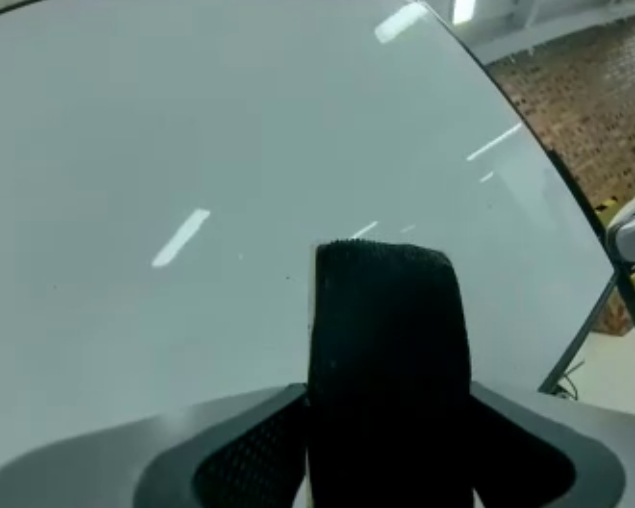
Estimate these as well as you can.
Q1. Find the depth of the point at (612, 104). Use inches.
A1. 66.1 inches.

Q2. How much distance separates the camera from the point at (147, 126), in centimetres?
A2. 30.7 centimetres.

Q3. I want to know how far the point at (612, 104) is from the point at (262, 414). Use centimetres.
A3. 353.5 centimetres.

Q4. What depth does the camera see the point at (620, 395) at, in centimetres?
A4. 100.2 centimetres.

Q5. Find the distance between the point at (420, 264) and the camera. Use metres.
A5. 0.110 metres.

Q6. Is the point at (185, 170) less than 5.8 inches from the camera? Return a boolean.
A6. False

